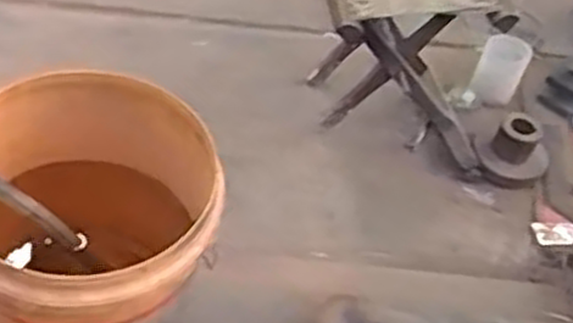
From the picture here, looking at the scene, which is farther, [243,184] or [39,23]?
[39,23]

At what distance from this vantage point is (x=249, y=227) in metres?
1.42

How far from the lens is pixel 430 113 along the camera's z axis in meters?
1.55

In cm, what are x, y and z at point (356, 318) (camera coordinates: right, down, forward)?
(9.2, 21.0, 122.3)

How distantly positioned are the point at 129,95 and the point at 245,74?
610 millimetres

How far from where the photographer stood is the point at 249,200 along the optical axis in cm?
145.9

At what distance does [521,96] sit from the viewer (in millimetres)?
1678

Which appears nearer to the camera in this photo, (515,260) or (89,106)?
(89,106)

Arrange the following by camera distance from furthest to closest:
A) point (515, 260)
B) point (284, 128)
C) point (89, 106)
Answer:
point (284, 128) → point (515, 260) → point (89, 106)

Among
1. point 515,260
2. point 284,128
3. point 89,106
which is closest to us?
point 89,106

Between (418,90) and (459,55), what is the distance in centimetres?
30.5

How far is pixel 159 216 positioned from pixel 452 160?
0.58 m

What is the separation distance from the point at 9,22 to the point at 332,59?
0.61 metres

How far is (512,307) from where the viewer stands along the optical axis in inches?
53.26

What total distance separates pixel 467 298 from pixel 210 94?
1.867 ft

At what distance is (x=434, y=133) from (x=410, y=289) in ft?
1.08

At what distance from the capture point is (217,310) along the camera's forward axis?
1.26 metres

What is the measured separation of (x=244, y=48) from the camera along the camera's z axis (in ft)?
5.55

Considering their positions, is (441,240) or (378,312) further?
(441,240)

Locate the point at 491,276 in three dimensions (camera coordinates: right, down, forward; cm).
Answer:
(31.0, 17.4, 141.3)

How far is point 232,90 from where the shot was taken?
1622 mm

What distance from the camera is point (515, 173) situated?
1.51m

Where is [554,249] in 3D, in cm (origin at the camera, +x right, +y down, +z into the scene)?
(41.1, 13.5, 144.8)
